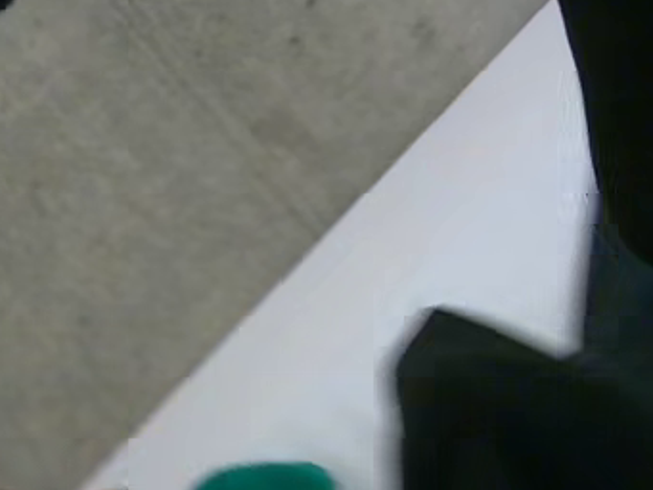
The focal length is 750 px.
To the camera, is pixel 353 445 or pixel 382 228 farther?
pixel 382 228

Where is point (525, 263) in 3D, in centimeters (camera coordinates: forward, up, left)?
(50.7, -1.1, -12.8)

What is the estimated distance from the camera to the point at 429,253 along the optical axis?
0.57 m

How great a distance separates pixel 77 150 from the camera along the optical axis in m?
0.60

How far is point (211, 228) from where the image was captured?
660mm

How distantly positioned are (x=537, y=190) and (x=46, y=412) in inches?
16.77

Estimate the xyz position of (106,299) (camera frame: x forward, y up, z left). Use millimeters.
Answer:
(628, -46, 186)

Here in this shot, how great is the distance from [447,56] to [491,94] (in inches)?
2.81

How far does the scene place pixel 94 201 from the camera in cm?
61.4

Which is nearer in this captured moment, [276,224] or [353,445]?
[353,445]

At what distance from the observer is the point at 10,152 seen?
58.1cm

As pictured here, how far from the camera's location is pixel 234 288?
0.67 metres

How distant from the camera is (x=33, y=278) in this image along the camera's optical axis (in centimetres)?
60.1

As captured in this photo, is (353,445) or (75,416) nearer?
(353,445)

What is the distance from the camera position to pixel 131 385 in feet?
2.12

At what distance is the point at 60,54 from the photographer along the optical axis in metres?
0.59

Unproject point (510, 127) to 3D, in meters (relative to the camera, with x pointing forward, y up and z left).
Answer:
(0.638, 0.099, -0.152)

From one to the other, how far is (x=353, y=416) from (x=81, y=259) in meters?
0.28

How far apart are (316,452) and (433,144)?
331mm

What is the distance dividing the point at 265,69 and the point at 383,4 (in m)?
0.14

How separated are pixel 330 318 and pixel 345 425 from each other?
121 mm
